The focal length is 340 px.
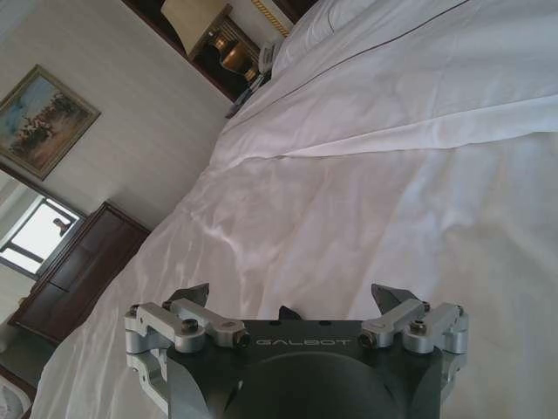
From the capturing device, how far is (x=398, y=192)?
1.264ft

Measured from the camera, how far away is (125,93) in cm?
319.2

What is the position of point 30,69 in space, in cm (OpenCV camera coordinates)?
(-209.1, -121.5, 288.3)

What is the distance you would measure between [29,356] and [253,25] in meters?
2.952

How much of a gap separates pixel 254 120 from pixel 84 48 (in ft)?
9.433

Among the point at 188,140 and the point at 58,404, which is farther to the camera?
the point at 188,140

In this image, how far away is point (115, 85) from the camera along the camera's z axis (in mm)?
3153

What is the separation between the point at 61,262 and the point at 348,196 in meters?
2.874

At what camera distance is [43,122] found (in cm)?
294.2

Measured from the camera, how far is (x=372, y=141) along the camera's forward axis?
0.467 meters

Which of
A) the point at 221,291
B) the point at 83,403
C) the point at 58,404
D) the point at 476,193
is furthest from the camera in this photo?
the point at 58,404

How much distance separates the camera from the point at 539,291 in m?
0.223

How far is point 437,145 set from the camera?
1.229 feet

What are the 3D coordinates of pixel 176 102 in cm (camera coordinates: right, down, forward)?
(-98.1, -108.5, 337.8)

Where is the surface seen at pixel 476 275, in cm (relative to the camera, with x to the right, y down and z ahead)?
(15.6, 4.9, 26.3)

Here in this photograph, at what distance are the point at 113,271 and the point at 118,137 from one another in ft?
4.123

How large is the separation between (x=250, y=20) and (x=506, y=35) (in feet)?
7.329

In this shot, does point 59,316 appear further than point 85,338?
Yes

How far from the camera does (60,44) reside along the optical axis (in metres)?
2.958

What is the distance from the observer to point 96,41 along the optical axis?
3063 millimetres

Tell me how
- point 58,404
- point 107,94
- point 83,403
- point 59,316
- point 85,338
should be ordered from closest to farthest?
point 83,403
point 58,404
point 85,338
point 59,316
point 107,94

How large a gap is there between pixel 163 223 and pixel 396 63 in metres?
1.241
